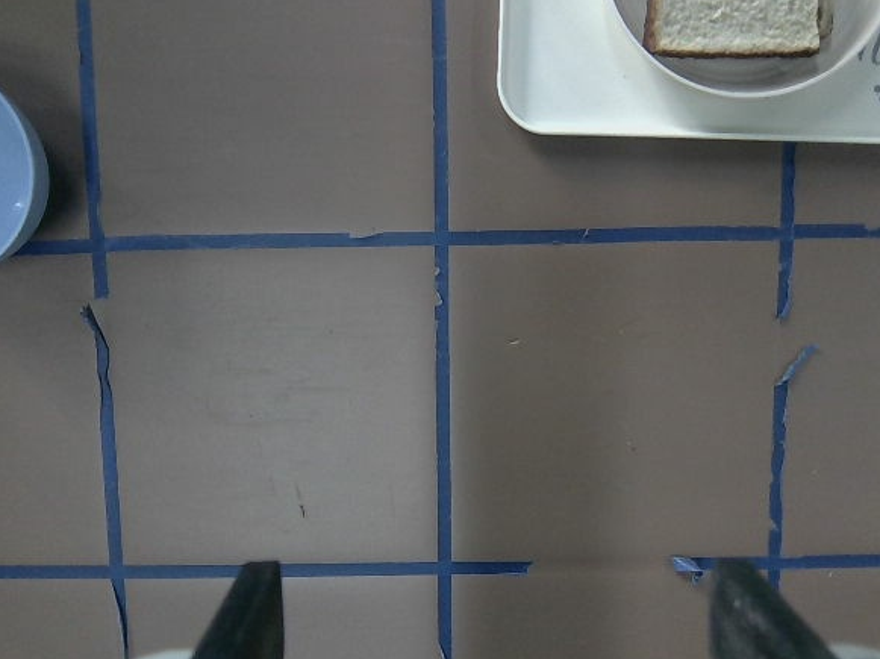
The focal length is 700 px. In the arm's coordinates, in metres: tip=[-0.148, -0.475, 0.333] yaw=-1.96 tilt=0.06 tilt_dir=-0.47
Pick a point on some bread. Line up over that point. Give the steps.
Bread: at (709, 6)
Where the gripper would land: (455, 380)
Error right in the picture ≈ 0.166 m
Error up in the picture ≈ 0.239 m
Picture right, in the arm's axes = (cos(yaw), sin(yaw)) = (cos(-1.96), sin(-1.96)) = (-0.379, -0.925)
Picture up, in the arm's axes = (-sin(yaw), cos(yaw)) = (0.925, -0.379)
Move = error right · picture right + error up · picture up = 0.166 · (-0.379, -0.925) + 0.239 · (0.925, -0.379) = (0.158, -0.244) m
Target = tip + move = (-0.148, -0.475) + (0.158, -0.244) = (0.010, -0.719) m
Distance to move = √(0.158² + (-0.244)²) = 0.291 m
Already lined up (within 0.02 m)? 0.291 ≥ 0.02, so no
